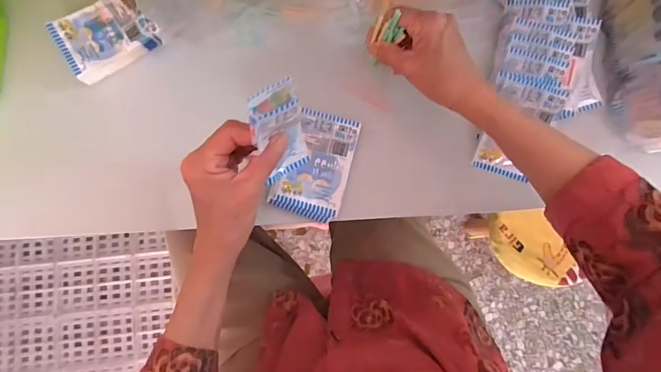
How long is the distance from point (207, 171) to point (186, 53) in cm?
19.6

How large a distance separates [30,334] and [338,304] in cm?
59.8

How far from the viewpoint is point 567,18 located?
0.424m

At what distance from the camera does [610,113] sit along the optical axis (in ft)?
1.472

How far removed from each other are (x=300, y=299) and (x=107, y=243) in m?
0.432

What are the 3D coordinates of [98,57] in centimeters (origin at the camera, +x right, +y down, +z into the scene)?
(-24.2, -13.4, 39.9)

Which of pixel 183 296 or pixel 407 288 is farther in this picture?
pixel 407 288

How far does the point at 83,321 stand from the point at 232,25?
0.614m

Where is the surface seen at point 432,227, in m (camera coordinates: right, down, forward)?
(0.276, 0.110, 1.099)

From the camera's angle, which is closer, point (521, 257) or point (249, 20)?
point (249, 20)

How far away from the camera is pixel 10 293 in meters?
0.708

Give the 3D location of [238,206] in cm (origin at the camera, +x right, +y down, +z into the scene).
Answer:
(-7.5, 1.7, 32.2)

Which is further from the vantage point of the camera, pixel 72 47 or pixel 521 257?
pixel 521 257

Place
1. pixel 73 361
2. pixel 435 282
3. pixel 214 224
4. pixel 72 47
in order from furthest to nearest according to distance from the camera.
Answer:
pixel 73 361 > pixel 435 282 > pixel 72 47 > pixel 214 224

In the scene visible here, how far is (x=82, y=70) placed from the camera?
1.289 feet

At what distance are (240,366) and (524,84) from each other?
18.60 inches

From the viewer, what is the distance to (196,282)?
32.7 centimetres

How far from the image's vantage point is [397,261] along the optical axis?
0.537 meters

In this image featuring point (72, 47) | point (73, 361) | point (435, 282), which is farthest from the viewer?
point (73, 361)

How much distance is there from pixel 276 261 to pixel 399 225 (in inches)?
7.54

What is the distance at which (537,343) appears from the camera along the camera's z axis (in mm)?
1101

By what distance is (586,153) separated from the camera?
1.086ft

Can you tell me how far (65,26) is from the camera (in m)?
0.398
